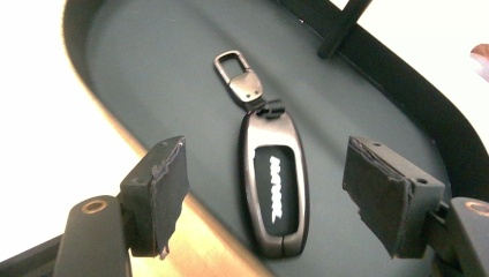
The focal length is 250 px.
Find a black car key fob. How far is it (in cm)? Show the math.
Location: (272, 152)
Endpoints: (249, 66), (293, 255)
Size in the image = sqrt((293 - 249)^2 + (255 - 66)^2) = 194 px
True size ≈ 12.7 cm
Distance = focal length * true size / size in the image = 250 * 12.7 / 194 = 16.4 cm
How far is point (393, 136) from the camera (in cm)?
18.1
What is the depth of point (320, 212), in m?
0.160
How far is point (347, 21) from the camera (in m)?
0.157
